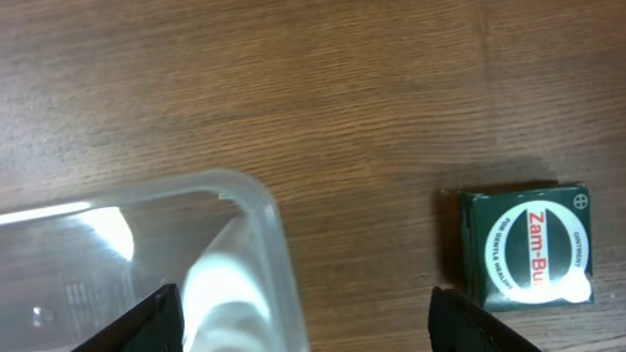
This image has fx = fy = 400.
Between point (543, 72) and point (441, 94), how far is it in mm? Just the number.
61
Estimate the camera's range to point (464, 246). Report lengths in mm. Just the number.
229
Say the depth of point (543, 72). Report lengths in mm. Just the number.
228
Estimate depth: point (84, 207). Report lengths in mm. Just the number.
234
